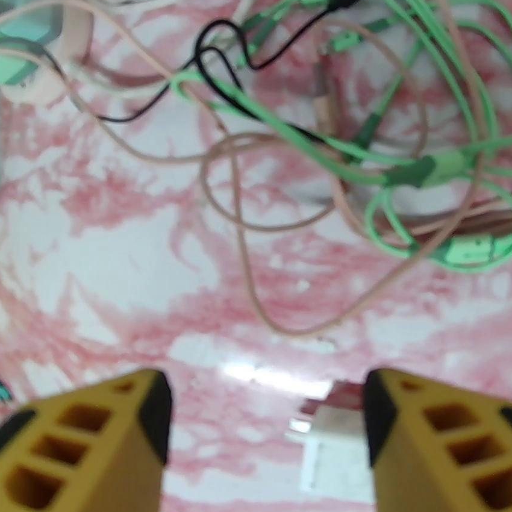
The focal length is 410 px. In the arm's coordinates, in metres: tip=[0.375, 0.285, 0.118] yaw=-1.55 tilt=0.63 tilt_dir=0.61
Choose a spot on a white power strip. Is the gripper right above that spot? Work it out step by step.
White power strip: at (335, 455)
Where the gripper would land: (358, 298)
Gap right in the picture ≈ -0.002 m
Gap up in the picture ≈ -0.082 m
Picture right, in the arm's axes = (cos(yaw), sin(yaw)) = (cos(-1.55), sin(-1.55)) = (0.021, -1.000)
Picture up, in the arm's axes = (-sin(yaw), cos(yaw)) = (1.000, 0.021)
Move = gap right × picture right + gap up × picture up = -0.002 × (0.021, -1.000) + (-0.082) × (1.000, 0.021) = (-0.082, 0.000) m
New position = tip + move = (0.375, 0.285) + (-0.082, 0.000) = (0.293, 0.285) m
Distance to move = √((-0.082)² + 0.000²) = 0.082 m
Lined up (within 0.02 m)? 0.082 ≥ 0.02, so no
